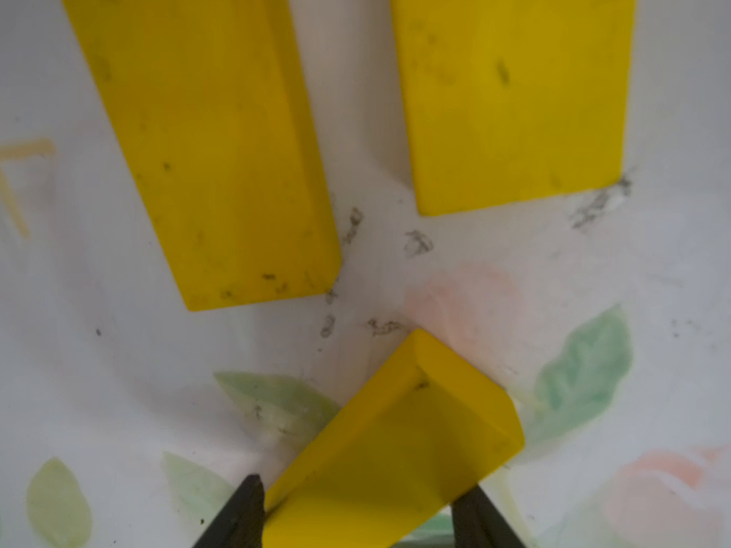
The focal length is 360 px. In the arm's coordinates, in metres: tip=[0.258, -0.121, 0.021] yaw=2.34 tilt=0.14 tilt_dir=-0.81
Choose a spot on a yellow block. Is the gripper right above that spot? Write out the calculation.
Yellow block: at (190, 48)
Going straight down, the gripper lands at: (362, 495)
Error right in the picture: about -0.024 m
Error up in the picture: about 0.094 m
Picture right, in the arm's axes = (cos(yaw), sin(yaw)) = (cos(2.34), sin(2.34)) = (-0.696, 0.718)
Picture up, in the arm's axes = (-sin(yaw), cos(yaw)) = (-0.718, -0.696)
Move = error right * picture right + error up * picture up = -0.024 * (-0.696, 0.718) + 0.094 * (-0.718, -0.696) = (-0.051, -0.083) m
New position = tip + move = (0.258, -0.121) + (-0.051, -0.083) = (0.207, -0.204) m
Distance to move = sqrt((-0.051)^2 + (-0.083)^2) = 0.097 m
Lined up (within 0.02 m)? 0.097 >= 0.02, so no
